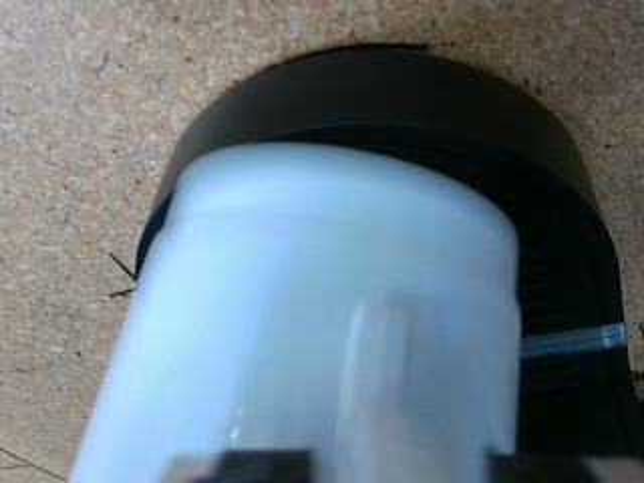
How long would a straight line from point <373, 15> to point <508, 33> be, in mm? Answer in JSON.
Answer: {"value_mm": 29}
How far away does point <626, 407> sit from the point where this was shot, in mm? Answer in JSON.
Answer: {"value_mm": 170}
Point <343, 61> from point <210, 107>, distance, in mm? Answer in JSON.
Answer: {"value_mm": 35}
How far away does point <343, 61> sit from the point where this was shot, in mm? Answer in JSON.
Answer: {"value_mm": 132}
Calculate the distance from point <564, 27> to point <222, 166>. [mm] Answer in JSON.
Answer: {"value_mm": 78}
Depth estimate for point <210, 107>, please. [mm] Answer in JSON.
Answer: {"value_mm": 146}
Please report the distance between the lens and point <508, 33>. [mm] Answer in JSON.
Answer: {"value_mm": 133}
